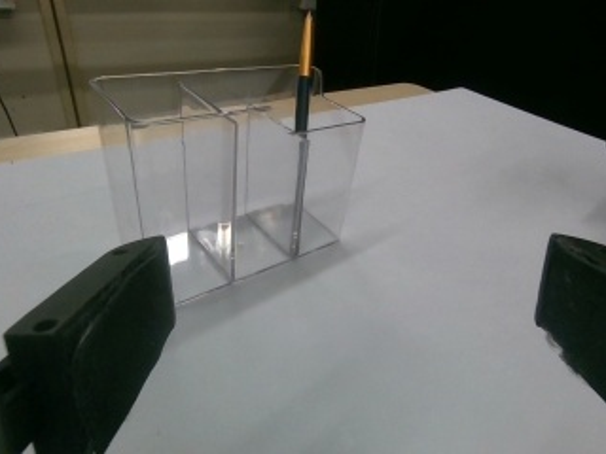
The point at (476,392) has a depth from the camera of 19.3 cm.
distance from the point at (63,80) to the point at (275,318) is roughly 138.7 cm
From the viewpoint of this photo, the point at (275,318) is 21.8 cm away.
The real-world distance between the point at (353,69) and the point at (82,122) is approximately 95.5 cm.
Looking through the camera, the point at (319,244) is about 26.7 cm away.
